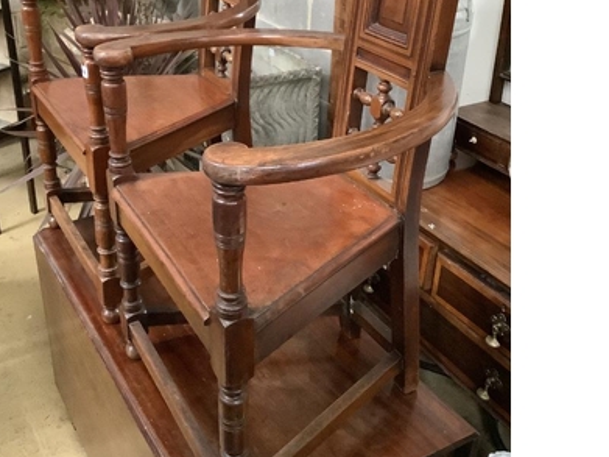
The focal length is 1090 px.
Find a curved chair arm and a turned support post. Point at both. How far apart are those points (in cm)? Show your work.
Curved chair arm: at (334, 150), depth ~ 173.9 cm
Turned support post: at (231, 361), depth ~ 178.3 cm
Difference in the image plane ~ 38.1 cm
Depth difference = 178.3 - 173.9 = 4.4 cm
Straight-line distance = sqrt(difference in the image plane**2 + depth difference**2) = sqrt(38.1**2 + 4.4**2) = 38.4 cm
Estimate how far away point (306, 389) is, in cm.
218.3
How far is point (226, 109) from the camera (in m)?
2.56
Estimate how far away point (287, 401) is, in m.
2.15
